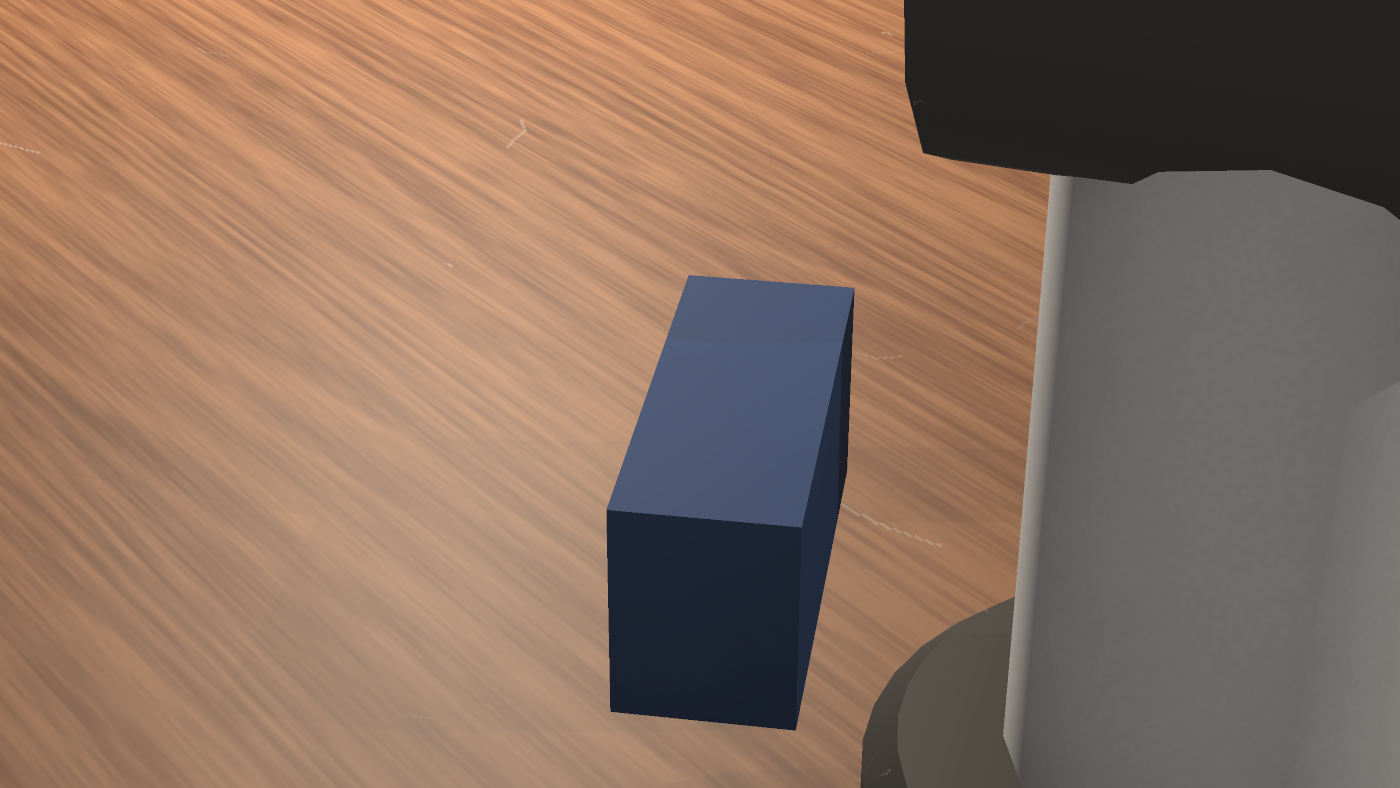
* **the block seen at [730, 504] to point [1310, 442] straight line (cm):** 10.9
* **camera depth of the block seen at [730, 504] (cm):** 32.5
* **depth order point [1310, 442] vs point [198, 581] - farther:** point [198, 581]
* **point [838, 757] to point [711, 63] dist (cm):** 24.7
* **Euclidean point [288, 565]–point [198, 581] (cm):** 1.4
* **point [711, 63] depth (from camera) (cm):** 54.5
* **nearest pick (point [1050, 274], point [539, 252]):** point [1050, 274]
